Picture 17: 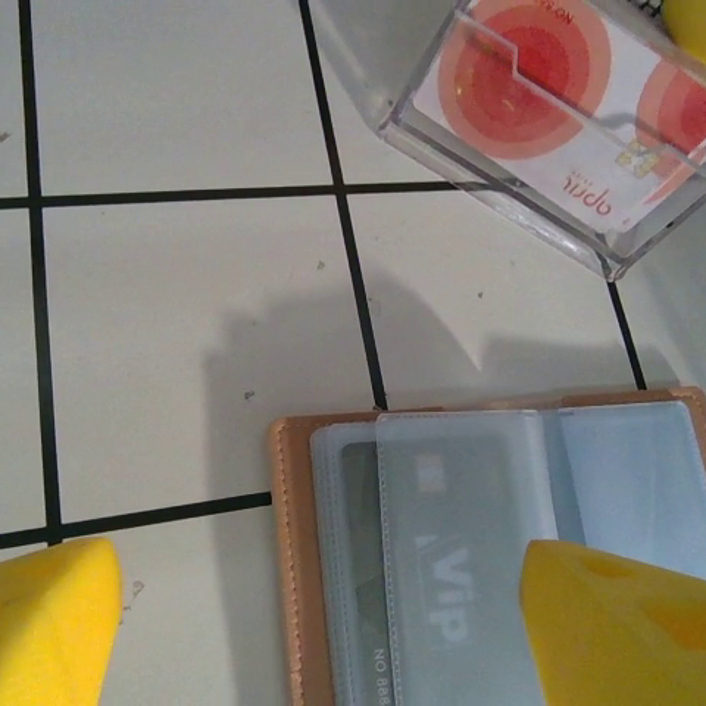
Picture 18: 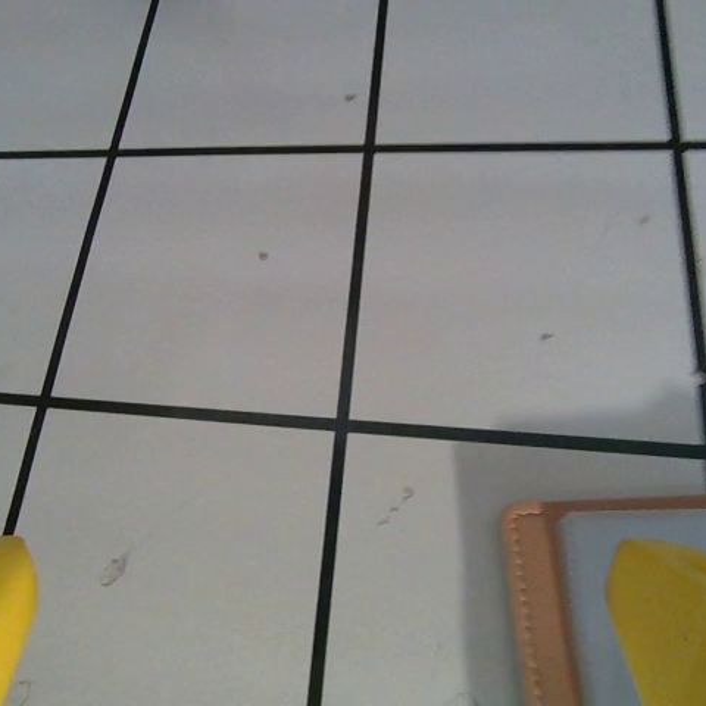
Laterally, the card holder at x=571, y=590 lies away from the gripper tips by 6.5 cm right.
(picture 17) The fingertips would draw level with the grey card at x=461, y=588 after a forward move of 5.0 cm.
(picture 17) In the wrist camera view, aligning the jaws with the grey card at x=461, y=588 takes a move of 4.1 cm right and 6.1 cm down.
